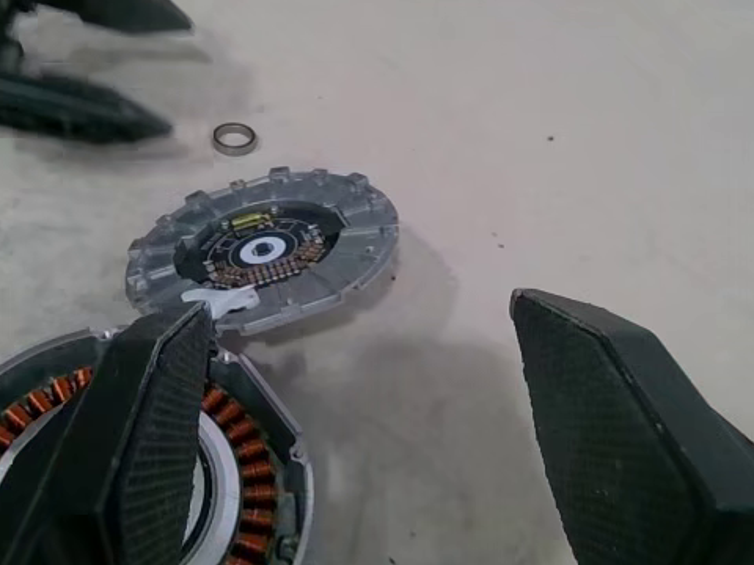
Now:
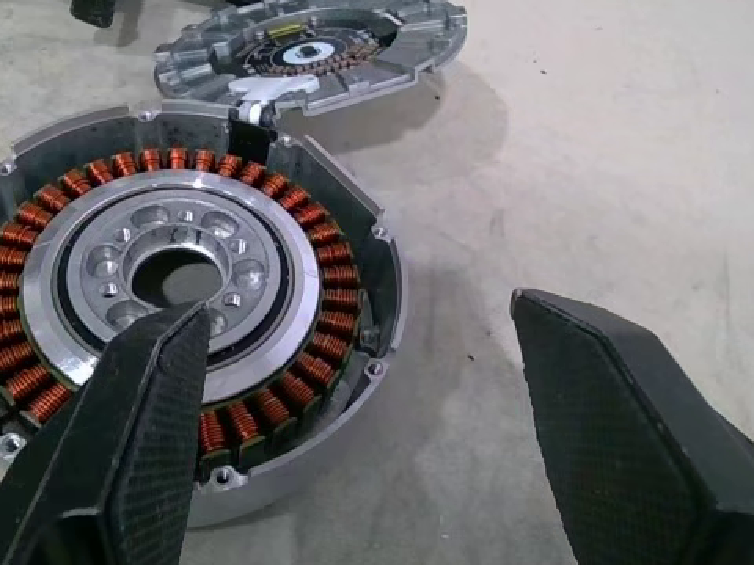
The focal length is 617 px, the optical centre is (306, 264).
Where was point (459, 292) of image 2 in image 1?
[389, 490]
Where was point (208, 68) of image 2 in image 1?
[172, 269]
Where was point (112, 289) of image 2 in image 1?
hidden
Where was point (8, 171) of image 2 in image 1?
out of view
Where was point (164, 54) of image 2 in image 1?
[136, 251]
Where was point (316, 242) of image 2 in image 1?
[242, 459]
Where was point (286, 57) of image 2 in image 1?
[243, 254]
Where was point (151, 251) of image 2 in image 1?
hidden
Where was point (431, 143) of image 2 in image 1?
[382, 327]
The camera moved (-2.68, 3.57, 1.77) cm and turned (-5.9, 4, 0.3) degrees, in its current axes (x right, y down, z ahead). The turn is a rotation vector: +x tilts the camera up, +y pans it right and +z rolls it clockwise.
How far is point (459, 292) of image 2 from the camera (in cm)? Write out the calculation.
In image 1: (389, 490)
Lens distortion: small
Corrected for the turn = (389, 490) rotated by (5.9, -4, -0.3) degrees = (345, 419)
Shift in y = 419 - 292 = 127 px
Pixels from centre = 419 - 264 = 155 px
Depth = (focal length * move down - pixels from centre * move ahead) / shift = (617 * 3.57 - 155 * 1.77) / 127 = (2202.69 - 274.35) / 127 = 1928.34 / 127 = 15.2 cm
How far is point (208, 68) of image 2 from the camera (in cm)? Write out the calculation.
In image 1: (172, 269)
Lens distortion: small
Corrected for the turn = (172, 269) rotated by (5.9, -4, -0.3) degrees = (125, 206)
Shift in y = 206 - 68 = 138 px
Pixels from centre = 206 - 264 = -58 px
Depth = (focal length * move down - pixels from centre * move ahead) / shift = (617 * 3.57 - (-58) * 1.77) / 138 = (2202.69 - (-102.66)) / 138 = 2305.35 / 138 = 16.7 cm
